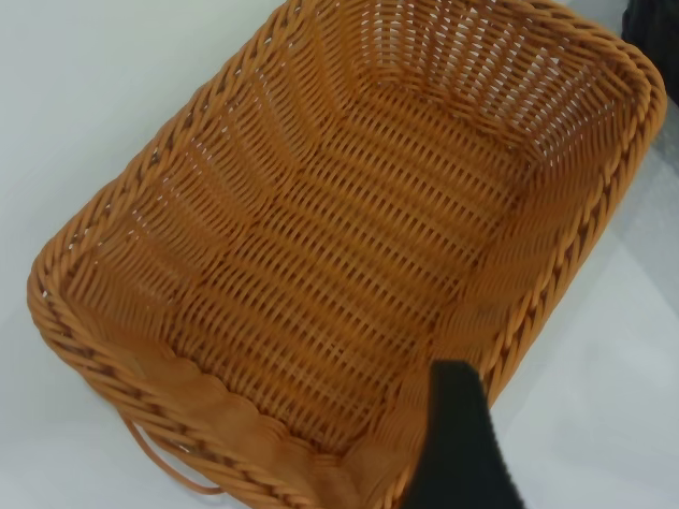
how far is it the spot at pixel (393, 465) to the brown basket at (350, 245) about 163 millimetres
checking depth order, the spot at pixel (458, 59) or the spot at pixel (326, 470) nearer the camera? the spot at pixel (326, 470)
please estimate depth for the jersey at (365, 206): not in the image
How far does the camera sit from the spot at pixel (617, 496)? about 387 millimetres
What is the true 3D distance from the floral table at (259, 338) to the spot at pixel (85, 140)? not in frame
